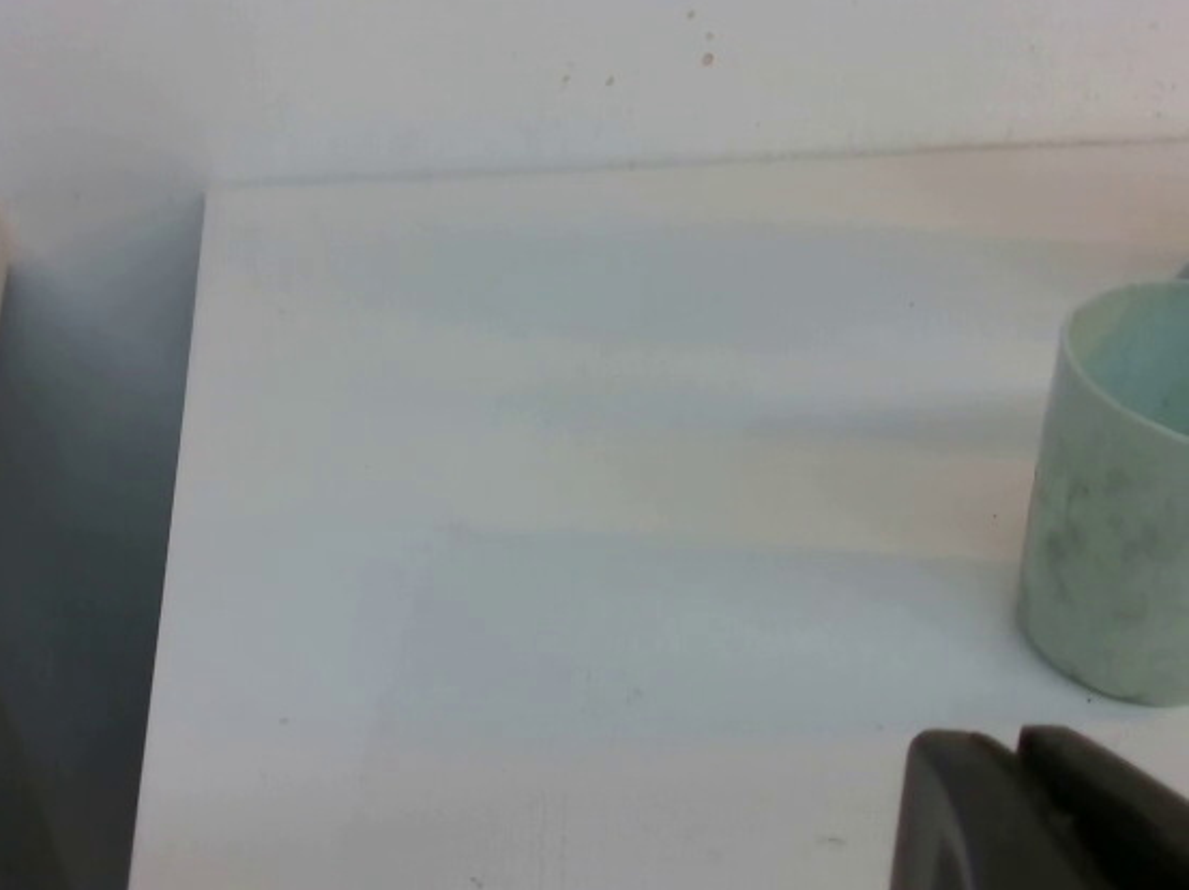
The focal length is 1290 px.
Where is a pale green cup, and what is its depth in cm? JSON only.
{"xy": [1125, 505], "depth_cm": 29.7}
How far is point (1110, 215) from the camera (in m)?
0.574
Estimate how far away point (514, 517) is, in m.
0.411
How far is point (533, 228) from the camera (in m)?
0.575
